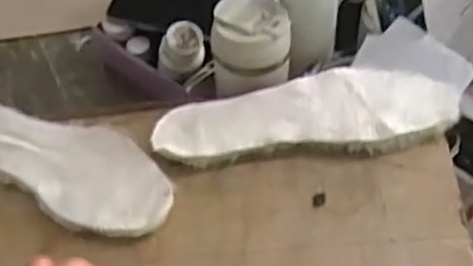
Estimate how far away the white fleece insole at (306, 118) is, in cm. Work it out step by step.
Endpoints: (154, 126), (459, 104)
Real size: about 29.5 cm
Size in pixels = sqrt((459 - 154)^2 + (126 - 104)^2) = 306 px
Focal length: about 620 px
Depth = focal length * real size / size in pixels = 620 * 29.5 / 306 = 59.8 cm
